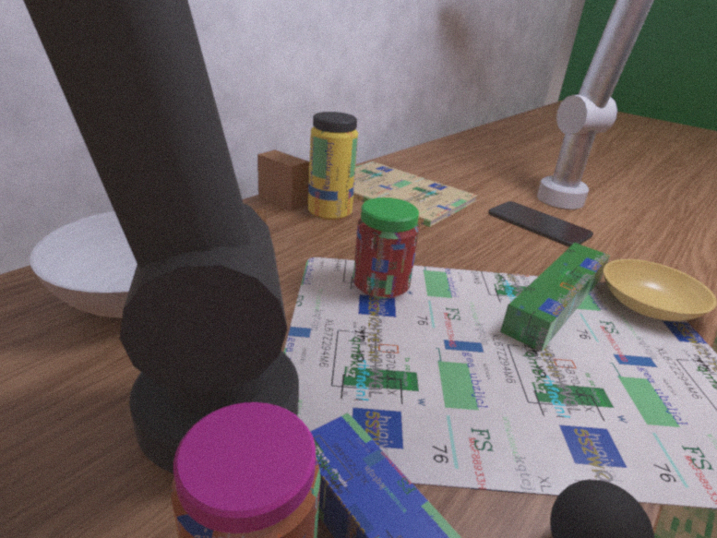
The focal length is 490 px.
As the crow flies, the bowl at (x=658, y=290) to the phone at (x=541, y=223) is 8 inches.
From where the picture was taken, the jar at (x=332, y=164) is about 26 inches away.
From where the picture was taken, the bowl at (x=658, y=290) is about 24 inches away.
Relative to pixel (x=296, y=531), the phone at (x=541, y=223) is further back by 20 inches.
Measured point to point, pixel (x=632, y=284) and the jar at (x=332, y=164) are 16 inches apart.
